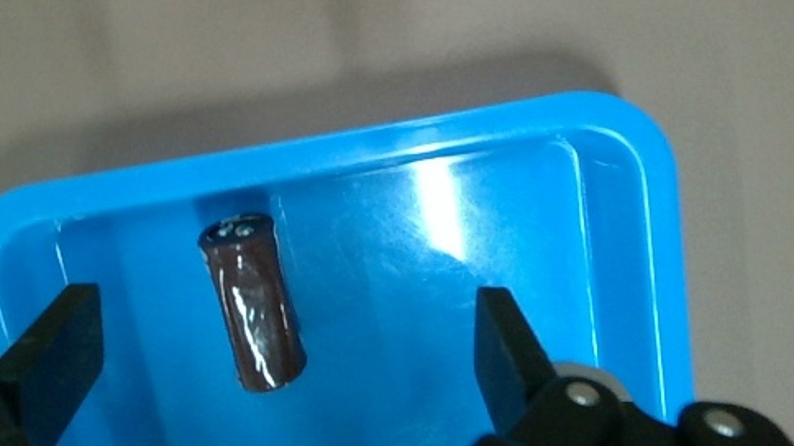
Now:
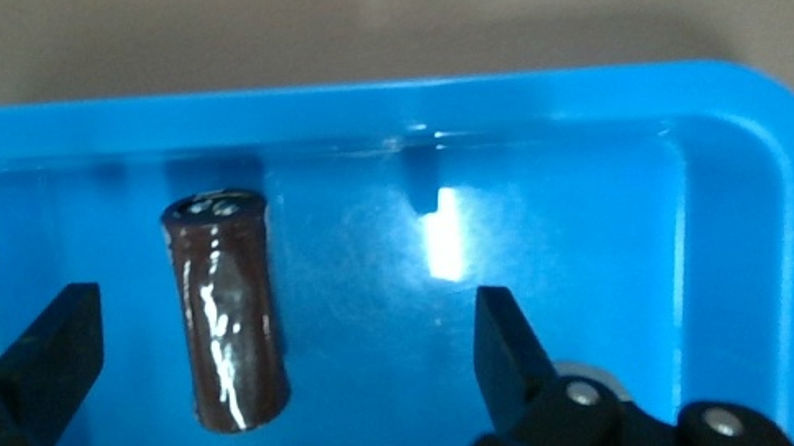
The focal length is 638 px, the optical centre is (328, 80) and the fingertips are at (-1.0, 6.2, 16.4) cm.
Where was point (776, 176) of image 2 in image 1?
[635, 167]
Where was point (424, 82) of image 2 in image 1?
[379, 127]
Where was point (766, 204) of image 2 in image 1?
[631, 188]
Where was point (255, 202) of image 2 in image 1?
[265, 223]
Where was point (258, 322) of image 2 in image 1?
[277, 309]
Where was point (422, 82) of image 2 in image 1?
[378, 127]
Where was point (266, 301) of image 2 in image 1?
[281, 293]
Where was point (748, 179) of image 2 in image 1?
[618, 170]
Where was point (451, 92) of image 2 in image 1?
[401, 131]
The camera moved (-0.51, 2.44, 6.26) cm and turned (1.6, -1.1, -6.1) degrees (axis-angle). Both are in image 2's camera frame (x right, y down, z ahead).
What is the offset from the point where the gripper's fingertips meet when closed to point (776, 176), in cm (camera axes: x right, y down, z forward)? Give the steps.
Same point in image 1: (635, 167)
Lens distortion: small
Without the rotation = (635, 167) rotated by (-1.6, 1.1, 6.1) degrees = (640, 219)
Parallax in x = 640 − 776 = -136 px
Pixels from centre = 640 − 328 = 312 px
Depth = (focal length × move right − pixels from centre × move ahead) / parallax = (638 × (-0.51) − 312 × 6.26) / (-136) = (-325.38 − 1953.12) / (-136) = -2278.5 / (-136) = 16.8 cm
Right of the camera ≈ 12.0 cm
Down from the camera ≈ 2.5 cm
Offset = (right, down, depth) − fingertips = (12.0, 2.5, 16.8) − (-1.0, 6.2, 16.4) = (13.0, -3.7, 0.4) cm
Between the fingers? no
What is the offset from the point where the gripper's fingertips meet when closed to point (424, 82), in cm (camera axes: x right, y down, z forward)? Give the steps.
Same point in image 1: (379, 127)
Lens distortion: small
Without the rotation = (379, 127) rotated by (-1.6, 1.1, 6.1) degrees = (385, 151)
Parallax in y = 151 − 82 = 69 px
Pixels from centre = 151 − 80 = 71 px
Depth = (focal length × move down − pixels from centre × move ahead) / parallax = (638 × 2.44 − 71 × 6.26) / 69 = (1556.72 − 444.46) / 69 = 1112.26 / 69 = 16.1 cm
Right of the camera = (x − centre x) × depth / focal length = (424 − 328) × 16.1 / 638 = 2.4 cm
Down from the camera = (y − centre y) × depth / focal length = (82 − 80) × 16.1 / 638 = 0.1 cm
Offset = (right, down, depth) − fingertips = (2.4, 0.1, 16.1) − (-1.0, 6.2, 16.4) = (3.4, -6.1, -0.3) cm
Between the fingers? no
